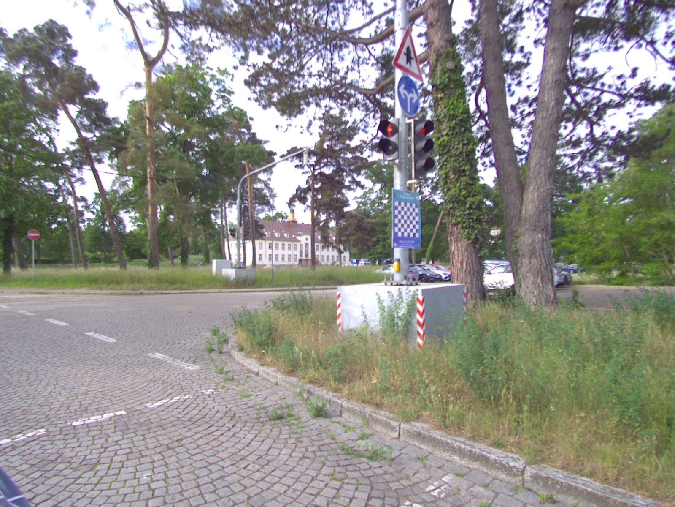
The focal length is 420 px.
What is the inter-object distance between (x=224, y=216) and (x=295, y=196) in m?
33.5

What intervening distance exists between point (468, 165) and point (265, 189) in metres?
58.3

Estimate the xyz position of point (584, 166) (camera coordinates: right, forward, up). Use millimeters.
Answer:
(7586, 13359, 2602)

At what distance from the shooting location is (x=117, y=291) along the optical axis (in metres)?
22.2

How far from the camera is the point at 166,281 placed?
23.3 meters

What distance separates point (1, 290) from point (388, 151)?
2670 centimetres

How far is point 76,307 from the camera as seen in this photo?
1403cm

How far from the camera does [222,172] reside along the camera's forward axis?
1480 inches

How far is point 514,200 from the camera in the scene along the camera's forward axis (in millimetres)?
9254

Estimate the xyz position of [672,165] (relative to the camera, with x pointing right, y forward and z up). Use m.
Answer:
(18.16, 23.90, 4.64)

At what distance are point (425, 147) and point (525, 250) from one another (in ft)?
13.0

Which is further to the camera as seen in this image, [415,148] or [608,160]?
[608,160]

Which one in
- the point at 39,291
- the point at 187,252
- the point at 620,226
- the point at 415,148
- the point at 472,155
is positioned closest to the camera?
the point at 415,148

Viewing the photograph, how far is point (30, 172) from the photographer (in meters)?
28.6

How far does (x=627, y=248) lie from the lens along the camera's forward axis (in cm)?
2660

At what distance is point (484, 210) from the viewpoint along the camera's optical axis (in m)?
8.78

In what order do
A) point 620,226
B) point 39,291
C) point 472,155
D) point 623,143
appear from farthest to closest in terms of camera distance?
1. point 620,226
2. point 39,291
3. point 623,143
4. point 472,155

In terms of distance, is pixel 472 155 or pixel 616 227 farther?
pixel 616 227

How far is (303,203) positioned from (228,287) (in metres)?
21.0

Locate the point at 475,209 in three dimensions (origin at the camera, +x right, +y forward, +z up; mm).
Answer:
(2796, 8750, 869)

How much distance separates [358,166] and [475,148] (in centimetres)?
2923

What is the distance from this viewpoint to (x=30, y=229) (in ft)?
89.4

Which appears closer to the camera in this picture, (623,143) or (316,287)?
(623,143)
